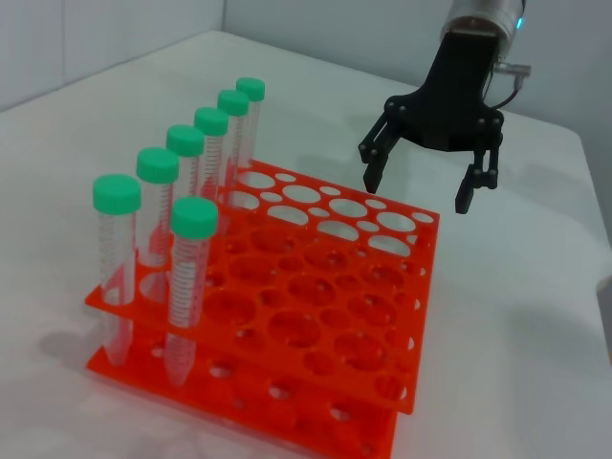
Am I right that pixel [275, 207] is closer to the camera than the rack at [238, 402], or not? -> Nope
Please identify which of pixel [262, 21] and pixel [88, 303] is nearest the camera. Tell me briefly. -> Pixel [88, 303], it seems.
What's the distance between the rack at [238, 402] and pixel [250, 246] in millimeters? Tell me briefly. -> The distance is about 95 millimetres.
